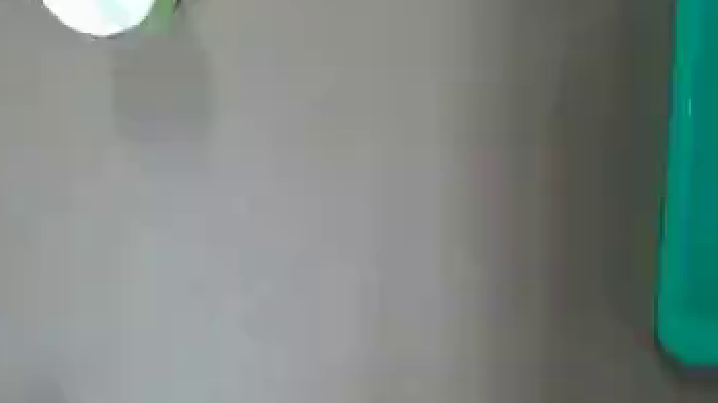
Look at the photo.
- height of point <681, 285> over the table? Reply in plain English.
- Its height is 2.4 centimeters.
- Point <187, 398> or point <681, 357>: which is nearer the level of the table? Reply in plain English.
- Point <187, 398> is lower.
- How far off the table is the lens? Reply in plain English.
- The camera is at 58.6 centimeters.
